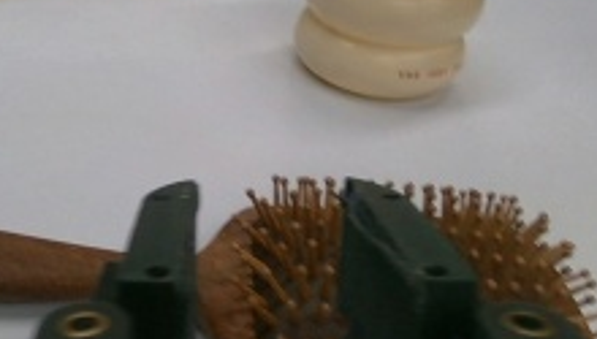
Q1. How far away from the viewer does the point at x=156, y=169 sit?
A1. 27.0 cm.

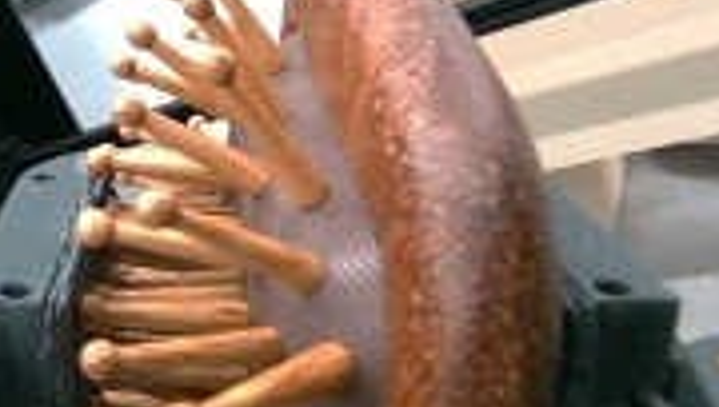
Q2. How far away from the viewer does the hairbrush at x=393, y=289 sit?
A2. 7.3 cm.

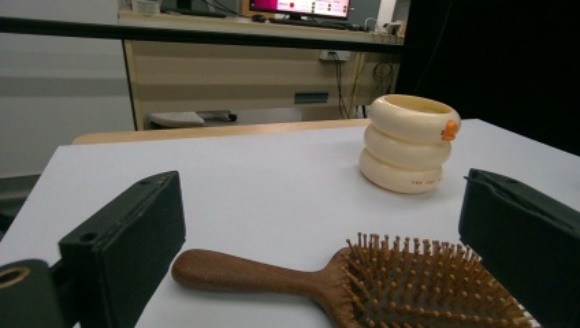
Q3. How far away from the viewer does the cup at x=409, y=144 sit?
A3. 32.7 cm.

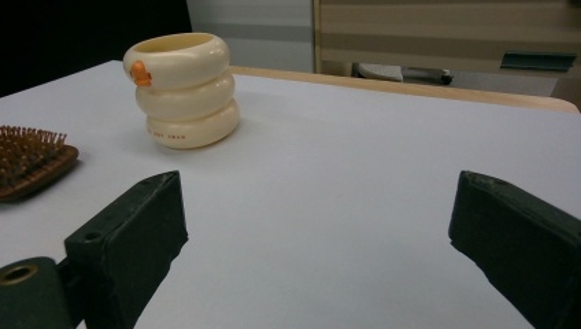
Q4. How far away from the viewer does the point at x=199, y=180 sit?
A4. 27.0 cm.

